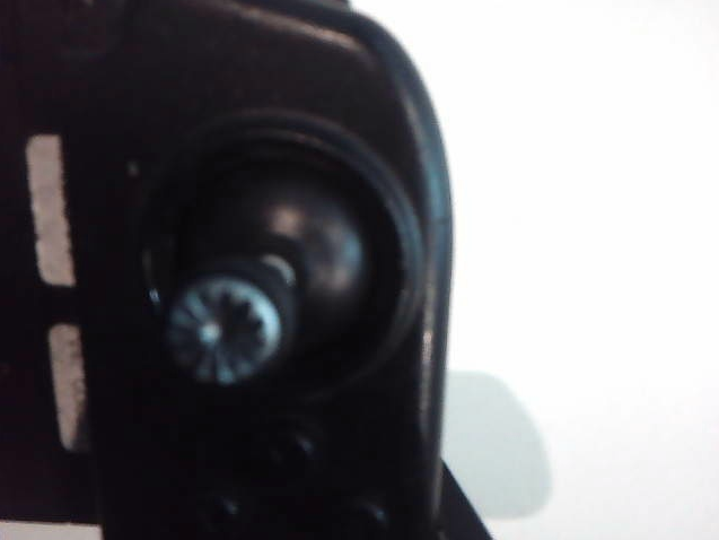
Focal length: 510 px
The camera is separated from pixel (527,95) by 3.7 in.
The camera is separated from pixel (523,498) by 4.9 in.
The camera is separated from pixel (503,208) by 4.0 in.
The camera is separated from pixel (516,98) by 3.7 in.
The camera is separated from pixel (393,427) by 2.6 in.
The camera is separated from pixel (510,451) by 4.7 in.
